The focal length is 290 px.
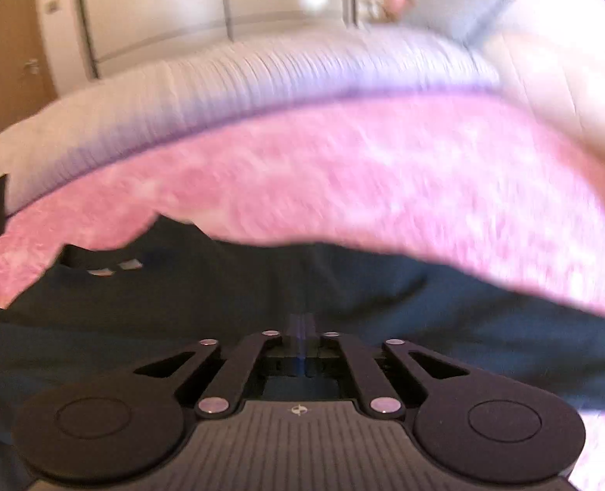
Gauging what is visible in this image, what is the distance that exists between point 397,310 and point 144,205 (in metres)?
0.331

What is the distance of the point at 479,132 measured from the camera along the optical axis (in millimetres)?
484

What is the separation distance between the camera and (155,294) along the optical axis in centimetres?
23.1

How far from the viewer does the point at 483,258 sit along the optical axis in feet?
0.825

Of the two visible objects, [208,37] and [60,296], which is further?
[208,37]

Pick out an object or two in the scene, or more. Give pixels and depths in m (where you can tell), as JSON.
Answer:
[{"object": "wooden door", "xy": [19, 70]}, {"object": "pink blanket", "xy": [342, 178], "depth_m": 0.360}]

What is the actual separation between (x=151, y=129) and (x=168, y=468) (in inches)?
22.51

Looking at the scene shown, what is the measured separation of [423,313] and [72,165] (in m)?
0.645

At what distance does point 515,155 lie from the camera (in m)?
0.422

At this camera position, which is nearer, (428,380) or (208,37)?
(428,380)

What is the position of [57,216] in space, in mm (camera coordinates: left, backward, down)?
(416, -356, -54)

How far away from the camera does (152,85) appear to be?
0.455 meters

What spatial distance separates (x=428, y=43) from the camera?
625 millimetres

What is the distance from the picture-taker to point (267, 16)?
135.1 cm

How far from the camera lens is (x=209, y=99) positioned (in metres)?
0.480

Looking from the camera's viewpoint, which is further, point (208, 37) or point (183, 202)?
point (208, 37)

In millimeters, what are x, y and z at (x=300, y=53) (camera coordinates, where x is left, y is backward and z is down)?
(3, -520, -412)

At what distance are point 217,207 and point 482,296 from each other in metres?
0.292
